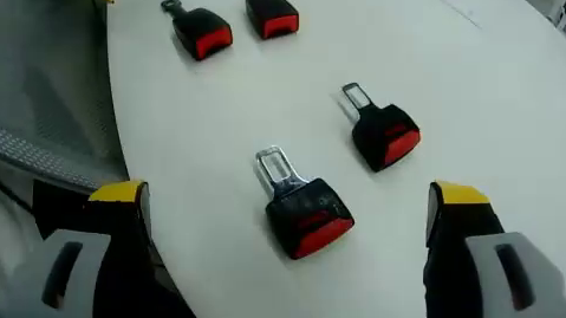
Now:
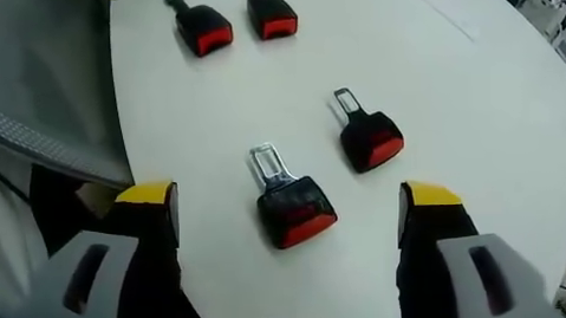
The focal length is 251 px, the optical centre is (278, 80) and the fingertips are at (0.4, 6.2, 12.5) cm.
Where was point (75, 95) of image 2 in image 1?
[76, 109]
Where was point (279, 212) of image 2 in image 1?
[291, 219]
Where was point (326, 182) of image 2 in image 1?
[340, 184]
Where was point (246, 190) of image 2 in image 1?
[253, 198]
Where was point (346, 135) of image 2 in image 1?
[358, 132]
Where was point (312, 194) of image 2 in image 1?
[325, 197]
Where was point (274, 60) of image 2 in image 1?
[277, 59]
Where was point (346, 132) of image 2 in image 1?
[358, 129]
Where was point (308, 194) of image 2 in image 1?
[321, 198]
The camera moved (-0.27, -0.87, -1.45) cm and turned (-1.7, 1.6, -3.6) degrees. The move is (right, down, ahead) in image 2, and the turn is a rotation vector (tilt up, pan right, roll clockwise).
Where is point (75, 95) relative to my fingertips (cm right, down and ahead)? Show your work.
In image 1: (76, 109)
Lens distortion: too large to triangulate
Estimated depth ≈ 21.1 cm
Right of the camera ≈ -22.7 cm
Down from the camera ≈ 1.6 cm
Offset = (right, down, depth) - fingertips = (-22.7, 1.6, 21.1) - (0.4, 6.2, 12.5) = (-23.1, -4.6, 8.6) cm
Between the fingers? no
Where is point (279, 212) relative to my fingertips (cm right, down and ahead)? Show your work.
In image 1: (291, 219)
Lens distortion: too large to triangulate
Estimated depth ≈ 16.9 cm
Right of the camera ≈ 0.1 cm
Down from the camera ≈ 9.9 cm
Offset = (right, down, depth) - fingertips = (0.1, 9.9, 16.9) - (0.4, 6.2, 12.5) = (-0.3, 3.7, 4.4) cm
Between the fingers? no
